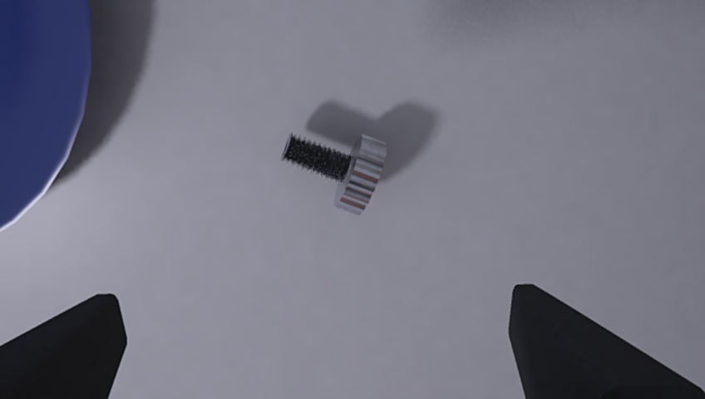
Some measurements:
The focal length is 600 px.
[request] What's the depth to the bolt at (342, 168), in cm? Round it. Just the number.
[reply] 22
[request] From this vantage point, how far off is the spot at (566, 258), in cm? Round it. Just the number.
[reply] 25
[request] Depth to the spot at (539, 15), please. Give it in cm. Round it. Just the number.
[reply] 21
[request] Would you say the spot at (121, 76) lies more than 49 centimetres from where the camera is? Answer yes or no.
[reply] no
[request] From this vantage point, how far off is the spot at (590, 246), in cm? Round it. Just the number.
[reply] 25
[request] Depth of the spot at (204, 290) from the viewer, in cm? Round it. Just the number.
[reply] 26
